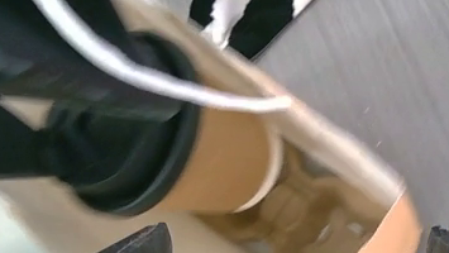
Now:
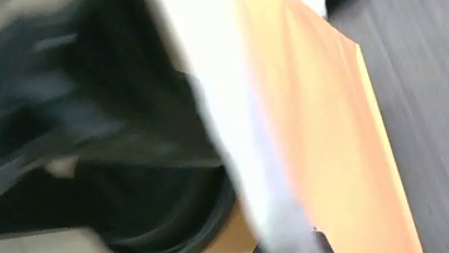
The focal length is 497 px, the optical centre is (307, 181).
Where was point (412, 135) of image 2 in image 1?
[412, 89]
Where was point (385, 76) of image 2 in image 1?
[384, 34]
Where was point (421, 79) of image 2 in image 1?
[420, 34]
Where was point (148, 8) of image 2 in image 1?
moved
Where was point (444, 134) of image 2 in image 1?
[443, 86]
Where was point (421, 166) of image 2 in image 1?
[421, 118]
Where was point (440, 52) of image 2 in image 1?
[438, 7]
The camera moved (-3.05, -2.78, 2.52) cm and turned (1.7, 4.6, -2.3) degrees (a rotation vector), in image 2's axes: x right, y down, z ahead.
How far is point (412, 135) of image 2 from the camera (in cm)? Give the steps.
Match in image 1: (412, 89)
Lens distortion: small
Without the rotation = (412, 89) rotated by (-1.7, -4.6, 2.3) degrees = (374, 109)
Disparity in x = 374 − 412 = -38 px
Pixels from centre = 374 − 307 = 67 px
Depth = (focal length × move right − pixels from centre × move ahead) / disparity = (497 × (-3.05) − 67 × 2.52) / (-38) = (-1515.85 − 168.84) / (-38) = -1684.69 / (-38) = 44.3 cm
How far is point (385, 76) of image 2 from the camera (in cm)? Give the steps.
Match in image 1: (384, 34)
Lens distortion: small
Without the rotation = (384, 34) rotated by (-1.7, -4.6, 2.3) degrees = (349, 54)
Disparity in x = 349 − 385 = -36 px
Pixels from centre = 349 − 307 = 42 px
Depth = (focal length × move right − pixels from centre × move ahead) / disparity = (497 × (-3.05) − 42 × 2.52) / (-36) = (-1515.85 − 105.84) / (-36) = -1621.69 / (-36) = 45.0 cm
